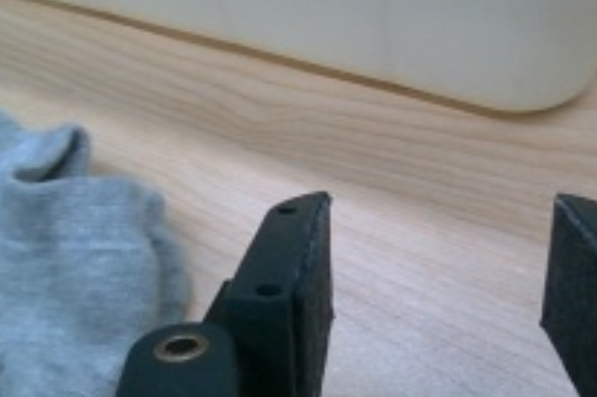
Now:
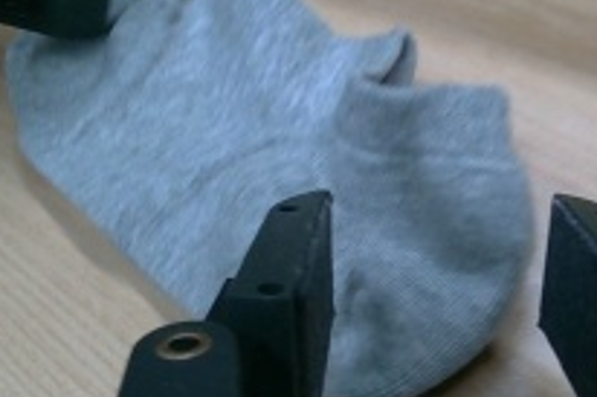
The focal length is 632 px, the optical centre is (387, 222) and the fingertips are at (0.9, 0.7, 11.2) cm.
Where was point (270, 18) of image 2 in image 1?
out of view
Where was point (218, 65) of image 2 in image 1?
out of view
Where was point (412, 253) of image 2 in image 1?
[58, 330]
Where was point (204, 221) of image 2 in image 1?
out of view
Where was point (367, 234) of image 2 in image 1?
[23, 316]
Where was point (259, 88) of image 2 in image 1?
out of view
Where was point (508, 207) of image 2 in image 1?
[128, 282]
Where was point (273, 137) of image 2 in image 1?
out of view
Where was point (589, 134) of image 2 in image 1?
[253, 208]
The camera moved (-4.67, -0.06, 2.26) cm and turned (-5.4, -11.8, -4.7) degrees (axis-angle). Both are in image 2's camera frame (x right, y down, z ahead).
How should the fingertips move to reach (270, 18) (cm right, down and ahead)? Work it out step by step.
In image 1: out of view, so can't triangulate
Estimated depth ~ 17.0 cm
Right of the camera = (x - centre x) * depth / focal length = (270 - 387) * 17.0 / 632 = -3.1 cm
Down from the camera = (y - centre y) * depth / focal length = (18 - 222) * 17.0 / 632 = -5.5 cm
Offset = (right, down, depth) - fingertips = (-3.1, -5.5, 17.0) - (0.9, 0.7, 11.2) = (-4.0, -6.2, 5.8) cm
Between the fingers? no
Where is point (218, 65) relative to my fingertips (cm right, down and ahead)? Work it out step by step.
In image 1: out of view, so can't triangulate
Estimated depth ~ 17.1 cm
Right of the camera = (x - centre x) * depth / focal length = (218 - 387) * 17.1 / 632 = -4.6 cm
Down from the camera = (y - centre y) * depth / focal length = (65 - 222) * 17.1 / 632 = -4.2 cm
Offset = (right, down, depth) - fingertips = (-4.6, -4.2, 17.1) - (0.9, 0.7, 11.2) = (-5.5, -4.9, 5.9) cm
Between the fingers? no
